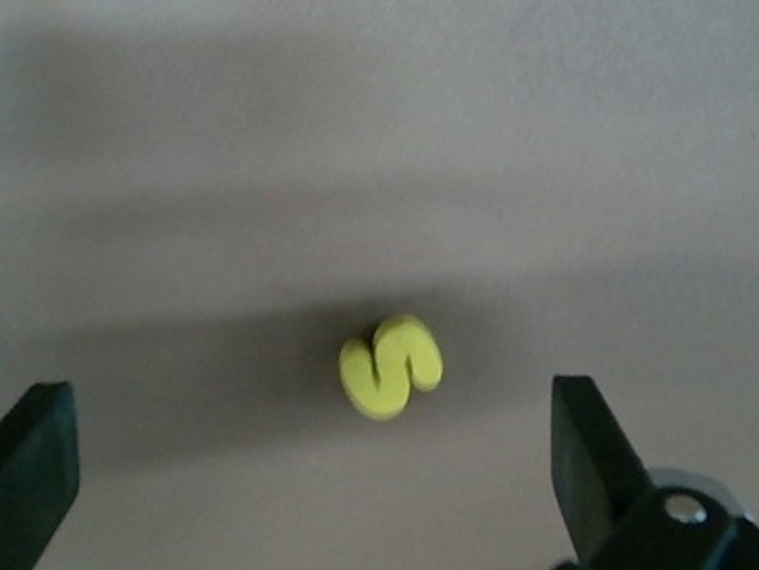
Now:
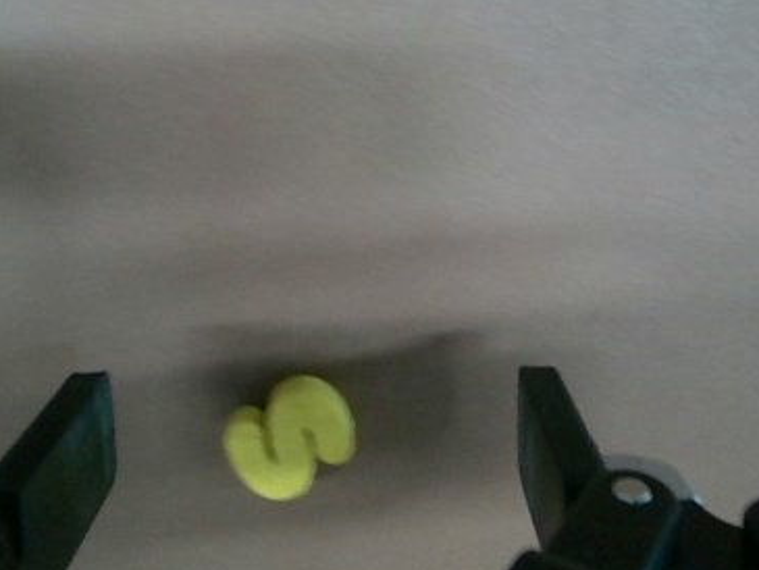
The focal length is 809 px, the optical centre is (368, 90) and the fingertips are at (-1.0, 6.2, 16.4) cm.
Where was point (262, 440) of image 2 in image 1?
[370, 367]
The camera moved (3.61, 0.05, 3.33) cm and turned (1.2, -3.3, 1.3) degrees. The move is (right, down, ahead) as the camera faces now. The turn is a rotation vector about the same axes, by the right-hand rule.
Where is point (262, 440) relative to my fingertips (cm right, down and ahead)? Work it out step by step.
Same point in image 1: (370, 367)
Lens distortion: small
Corrected for the turn = (370, 367) rotated by (-1.2, 3.3, -1.3) degrees = (423, 386)
Shift in x = 423 - 262 = 161 px
Pixels from centre = 423 - 368 = 55 px
Depth = (focal length * move right - pixels from centre * move ahead) / shift = (809 * 3.61 - 55 * 3.33) / 161 = (2920.49 - 183.15) / 161 = 2737.34 / 161 = 17.0 cm
Right of the camera = (x - centre x) * depth / focal length = (262 - 368) * 17.0 / 809 = -2.2 cm
Down from the camera = (y - centre y) * depth / focal length = (440 - 90) * 17.0 / 809 = 7.4 cm
Offset = (right, down, depth) - fingertips = (-2.2, 7.4, 17.0) - (-1.0, 6.2, 16.4) = (-1.2, 1.2, 0.6) cm
Would closing now pinch that exact spot? maybe
